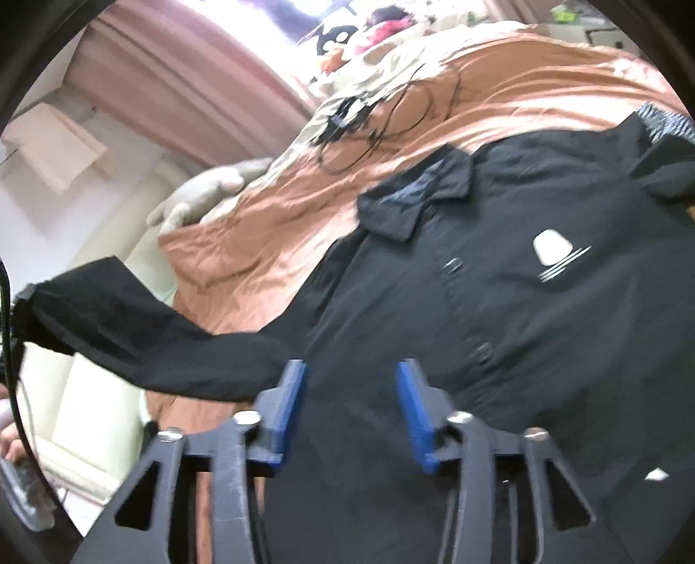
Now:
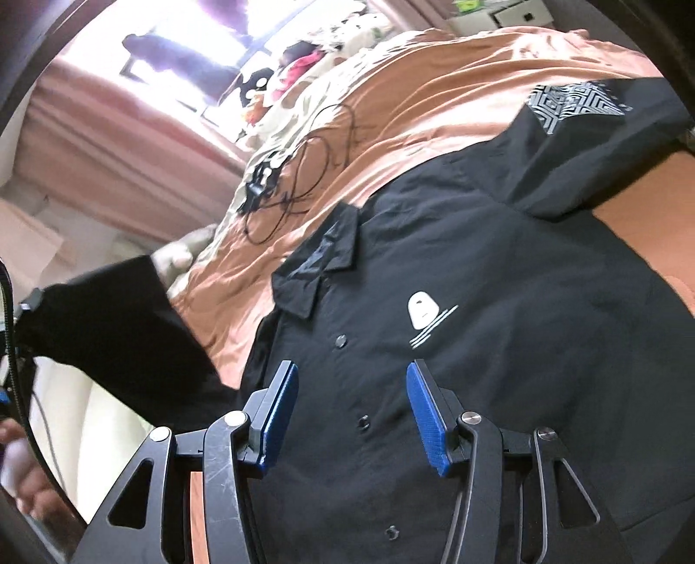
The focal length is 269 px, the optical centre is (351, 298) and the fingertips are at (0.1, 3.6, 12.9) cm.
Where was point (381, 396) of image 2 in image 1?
[506, 325]
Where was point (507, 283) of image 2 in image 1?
[635, 239]
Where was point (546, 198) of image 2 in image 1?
[661, 182]
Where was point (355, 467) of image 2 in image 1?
[470, 404]
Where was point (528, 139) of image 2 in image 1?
[639, 139]
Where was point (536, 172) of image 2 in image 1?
[650, 163]
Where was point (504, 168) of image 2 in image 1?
[619, 154]
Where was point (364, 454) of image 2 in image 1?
[481, 390]
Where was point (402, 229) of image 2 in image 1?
[524, 176]
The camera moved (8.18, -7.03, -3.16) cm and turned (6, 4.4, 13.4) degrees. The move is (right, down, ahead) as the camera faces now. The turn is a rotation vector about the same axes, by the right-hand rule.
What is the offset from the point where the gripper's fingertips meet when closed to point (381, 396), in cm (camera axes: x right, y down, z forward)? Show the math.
Match in image 1: (506, 325)
Lens distortion: too large to triangulate
Depth ≈ 21.3 cm
Right of the camera ≈ 2.5 cm
Down from the camera ≈ 8.2 cm
From the fingertips = (right, down, depth) - fingertips = (2.5, 8.2, 21.3) - (0.1, 3.6, 12.9) = (2.4, 4.6, 8.4) cm
Between the fingers? no
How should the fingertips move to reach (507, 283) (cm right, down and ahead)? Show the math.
Match in image 1: (635, 239)
Lens distortion: too large to triangulate
Depth ≈ 17.0 cm
Right of the camera ≈ 11.2 cm
Down from the camera ≈ -1.0 cm
From the fingertips = (right, down, depth) - fingertips = (11.2, -1.0, 17.0) - (0.1, 3.6, 12.9) = (11.1, -4.6, 4.1) cm
Between the fingers? no
